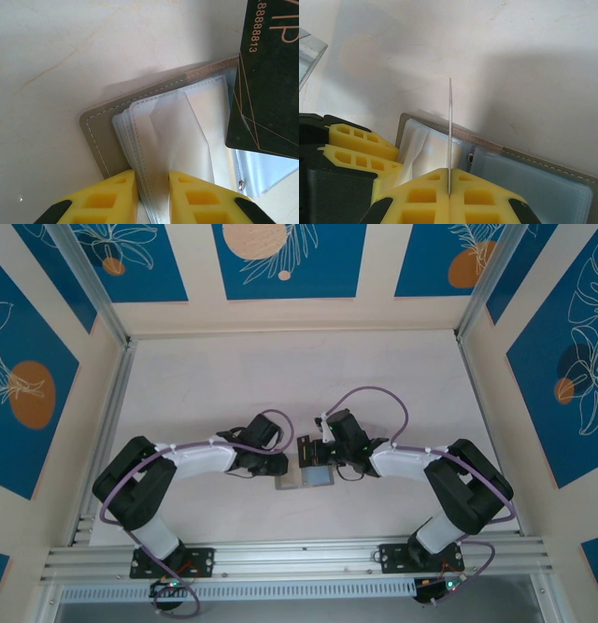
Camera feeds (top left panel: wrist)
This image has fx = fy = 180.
From the wrist camera view, how far is the dull-grey cover located at (100, 140) from the fingertips?
A. 33 millimeters B. 20 millimeters
Answer: A
